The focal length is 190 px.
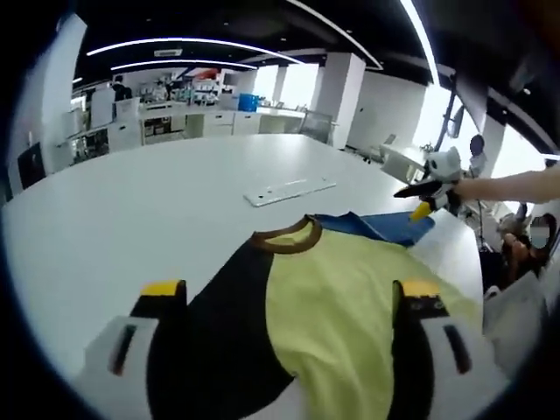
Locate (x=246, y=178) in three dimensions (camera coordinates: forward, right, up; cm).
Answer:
(48.3, -11.2, 7.2)

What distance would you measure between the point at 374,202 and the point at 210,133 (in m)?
2.089

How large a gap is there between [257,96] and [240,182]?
2.380 metres

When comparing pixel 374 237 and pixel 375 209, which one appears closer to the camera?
pixel 374 237

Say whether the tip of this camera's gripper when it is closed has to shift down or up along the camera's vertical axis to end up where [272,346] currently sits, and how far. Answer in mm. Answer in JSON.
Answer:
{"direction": "down", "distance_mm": 99}

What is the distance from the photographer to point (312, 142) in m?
1.026

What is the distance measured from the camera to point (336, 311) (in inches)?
7.97

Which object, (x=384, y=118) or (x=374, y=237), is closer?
(x=374, y=237)

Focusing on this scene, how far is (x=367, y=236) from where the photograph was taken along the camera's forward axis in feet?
1.158

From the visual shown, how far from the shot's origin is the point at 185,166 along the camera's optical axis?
0.475 meters

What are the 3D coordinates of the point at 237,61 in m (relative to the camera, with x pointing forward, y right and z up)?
(5.264, -1.927, 5.447)

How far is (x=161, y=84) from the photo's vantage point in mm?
3586

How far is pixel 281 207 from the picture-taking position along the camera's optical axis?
15.57 inches

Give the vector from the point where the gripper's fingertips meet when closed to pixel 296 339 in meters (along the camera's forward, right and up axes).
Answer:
(0.040, 0.011, -0.097)

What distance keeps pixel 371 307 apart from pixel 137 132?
7.589 ft

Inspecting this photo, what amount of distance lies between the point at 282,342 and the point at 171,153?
655 millimetres

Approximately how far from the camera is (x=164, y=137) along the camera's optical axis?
324.6cm

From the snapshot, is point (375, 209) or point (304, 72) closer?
point (375, 209)

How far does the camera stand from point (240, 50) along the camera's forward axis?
4.487m

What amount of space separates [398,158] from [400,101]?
10.366ft

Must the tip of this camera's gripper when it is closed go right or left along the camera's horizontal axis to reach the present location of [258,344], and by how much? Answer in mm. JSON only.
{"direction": "left", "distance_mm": 29}

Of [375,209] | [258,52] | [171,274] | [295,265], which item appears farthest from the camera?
[258,52]

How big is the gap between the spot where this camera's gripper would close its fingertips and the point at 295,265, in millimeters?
143

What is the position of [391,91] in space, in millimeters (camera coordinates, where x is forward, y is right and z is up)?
(3779, 2837, 3121)

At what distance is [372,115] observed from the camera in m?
4.380

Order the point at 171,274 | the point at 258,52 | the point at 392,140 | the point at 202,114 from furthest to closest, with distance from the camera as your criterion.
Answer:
the point at 258,52
the point at 392,140
the point at 202,114
the point at 171,274

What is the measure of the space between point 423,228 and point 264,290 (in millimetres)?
487
